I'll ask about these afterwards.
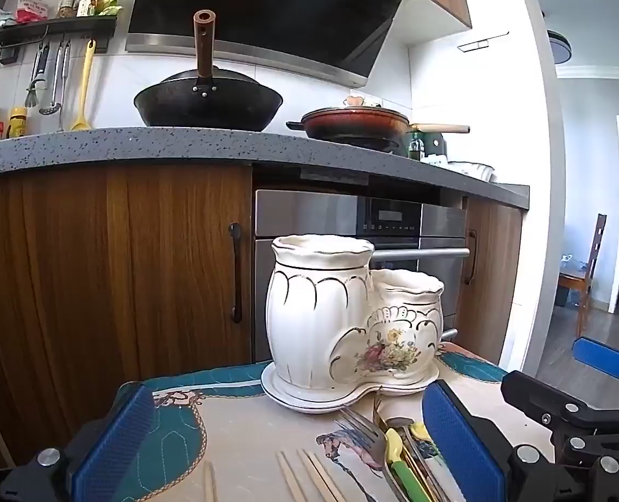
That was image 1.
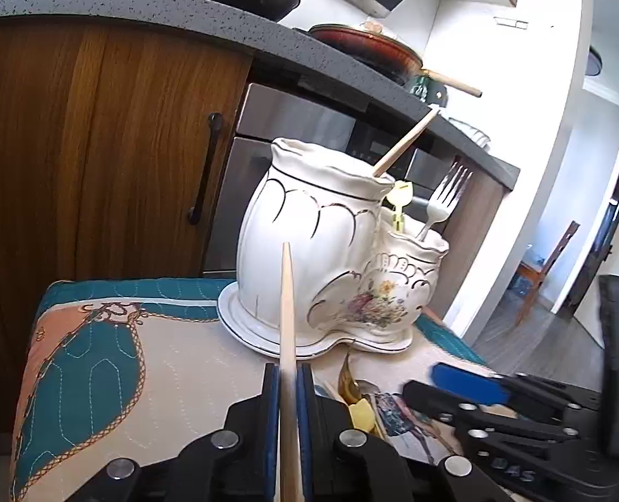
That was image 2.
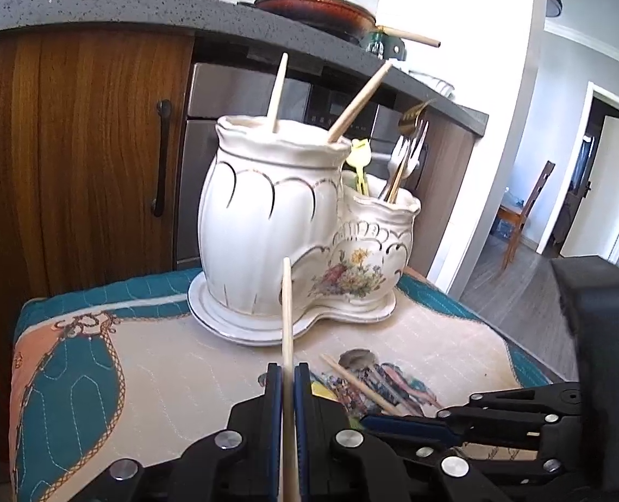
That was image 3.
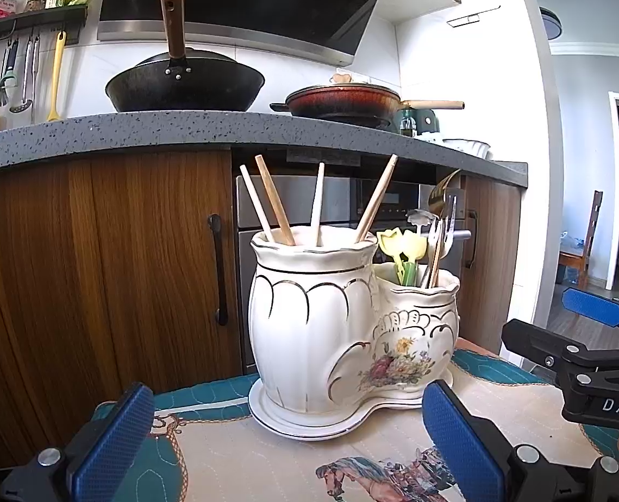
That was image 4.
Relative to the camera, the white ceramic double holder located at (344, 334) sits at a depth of 19.9 cm.
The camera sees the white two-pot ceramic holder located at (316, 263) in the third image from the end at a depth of 20.2 cm.
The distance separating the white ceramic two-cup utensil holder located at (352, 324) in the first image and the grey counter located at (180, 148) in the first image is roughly 32.2 cm.
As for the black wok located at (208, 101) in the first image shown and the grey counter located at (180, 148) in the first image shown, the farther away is the black wok.
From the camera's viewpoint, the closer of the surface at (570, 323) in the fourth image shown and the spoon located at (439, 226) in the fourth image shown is the spoon located at (439, 226) in the fourth image shown.
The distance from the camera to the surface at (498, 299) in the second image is 130.4 cm.
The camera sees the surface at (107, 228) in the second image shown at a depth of 37.0 cm.
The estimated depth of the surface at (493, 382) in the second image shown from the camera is 18.8 cm.
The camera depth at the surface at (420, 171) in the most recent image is 78.7 cm.
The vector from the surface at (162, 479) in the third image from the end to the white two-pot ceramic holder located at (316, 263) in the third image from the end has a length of 15.5 cm.
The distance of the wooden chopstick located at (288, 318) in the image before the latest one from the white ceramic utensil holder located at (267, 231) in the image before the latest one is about 5.7 cm.
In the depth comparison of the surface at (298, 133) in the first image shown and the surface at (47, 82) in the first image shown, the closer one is the surface at (47, 82) in the first image shown.
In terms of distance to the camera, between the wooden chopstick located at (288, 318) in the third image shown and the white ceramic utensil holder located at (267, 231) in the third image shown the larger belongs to the white ceramic utensil holder.
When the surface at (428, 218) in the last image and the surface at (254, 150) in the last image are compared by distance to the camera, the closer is the surface at (428, 218) in the last image.
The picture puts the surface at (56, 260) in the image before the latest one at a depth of 33.2 cm.
